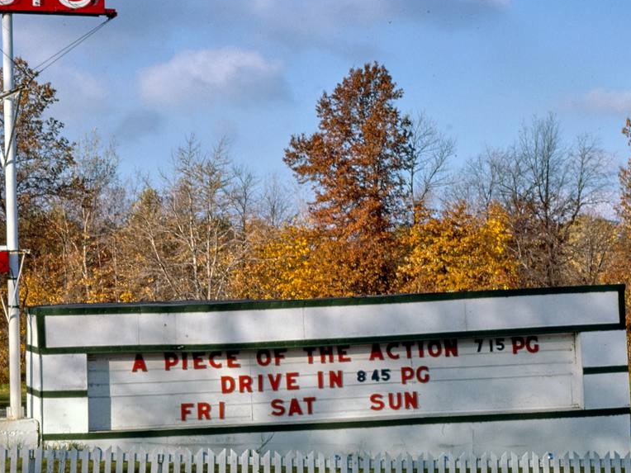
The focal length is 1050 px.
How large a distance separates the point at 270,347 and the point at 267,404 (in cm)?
91

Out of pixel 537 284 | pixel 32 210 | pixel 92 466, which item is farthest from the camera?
pixel 537 284

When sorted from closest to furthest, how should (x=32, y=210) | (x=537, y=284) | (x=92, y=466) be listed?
(x=92, y=466) < (x=32, y=210) < (x=537, y=284)

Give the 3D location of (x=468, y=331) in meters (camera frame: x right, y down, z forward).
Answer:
(2.41, 1.49, 16.85)

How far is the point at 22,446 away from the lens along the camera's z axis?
1568cm

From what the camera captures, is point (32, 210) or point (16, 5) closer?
point (16, 5)

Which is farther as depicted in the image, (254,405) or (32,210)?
(32,210)

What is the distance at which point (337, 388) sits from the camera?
16722mm

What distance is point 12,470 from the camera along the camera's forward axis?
14.2m

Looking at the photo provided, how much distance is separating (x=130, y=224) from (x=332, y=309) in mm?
33112

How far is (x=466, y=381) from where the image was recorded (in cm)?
1700

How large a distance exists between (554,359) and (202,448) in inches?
227

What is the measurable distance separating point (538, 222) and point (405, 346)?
139 feet

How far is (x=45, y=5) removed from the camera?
674 inches

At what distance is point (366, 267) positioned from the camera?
49.2 m

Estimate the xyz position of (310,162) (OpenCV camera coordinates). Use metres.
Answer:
(-0.24, -3.84, 54.40)

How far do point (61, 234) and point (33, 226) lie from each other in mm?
1321

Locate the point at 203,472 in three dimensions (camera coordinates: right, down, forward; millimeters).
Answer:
(-1562, 3292, 14760)

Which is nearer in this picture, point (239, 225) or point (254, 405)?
point (254, 405)

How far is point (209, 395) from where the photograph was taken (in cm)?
1637

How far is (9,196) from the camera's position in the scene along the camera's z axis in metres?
16.4

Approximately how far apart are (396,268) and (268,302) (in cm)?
3410

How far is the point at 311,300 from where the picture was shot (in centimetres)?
1673
